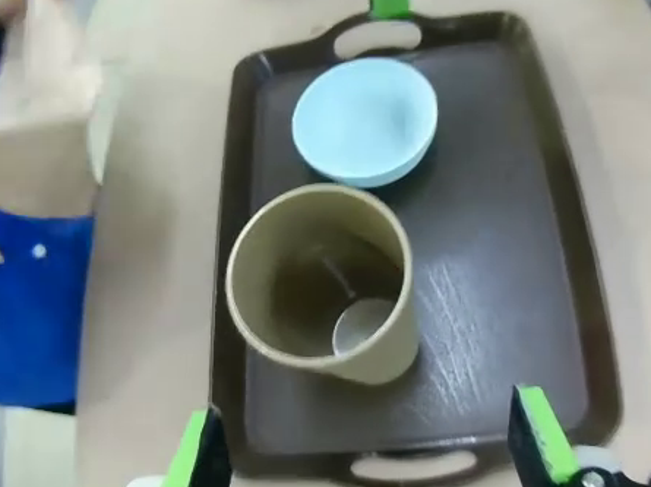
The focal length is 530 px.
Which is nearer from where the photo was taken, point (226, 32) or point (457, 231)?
point (457, 231)

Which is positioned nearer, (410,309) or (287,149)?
(410,309)

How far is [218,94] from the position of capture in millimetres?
528

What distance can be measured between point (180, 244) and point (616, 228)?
37.0 cm

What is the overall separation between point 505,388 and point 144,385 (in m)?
0.288

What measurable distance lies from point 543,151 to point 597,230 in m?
0.080

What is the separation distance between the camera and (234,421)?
37.9cm

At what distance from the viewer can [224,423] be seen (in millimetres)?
373

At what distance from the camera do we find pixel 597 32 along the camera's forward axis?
1.467 feet

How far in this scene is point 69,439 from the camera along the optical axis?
1400 millimetres

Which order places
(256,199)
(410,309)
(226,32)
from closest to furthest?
(410,309)
(256,199)
(226,32)

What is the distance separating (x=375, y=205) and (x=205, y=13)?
0.467m

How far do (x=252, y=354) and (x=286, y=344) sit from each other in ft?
0.417

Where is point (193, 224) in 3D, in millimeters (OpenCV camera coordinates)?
(-119, -17, 471)

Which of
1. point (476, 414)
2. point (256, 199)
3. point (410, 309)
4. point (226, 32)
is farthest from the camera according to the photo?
point (226, 32)

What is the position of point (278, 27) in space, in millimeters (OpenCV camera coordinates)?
(-53, -237, 548)

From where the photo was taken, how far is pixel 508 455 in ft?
1.038

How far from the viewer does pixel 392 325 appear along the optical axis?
0.743 feet

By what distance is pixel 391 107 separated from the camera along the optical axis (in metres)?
0.400

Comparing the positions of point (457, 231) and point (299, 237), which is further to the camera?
point (457, 231)

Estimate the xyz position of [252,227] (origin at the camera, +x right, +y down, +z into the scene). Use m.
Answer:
(-0.036, -0.008, 0.257)

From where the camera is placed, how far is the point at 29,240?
46.1 cm

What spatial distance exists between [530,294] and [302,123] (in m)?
0.218
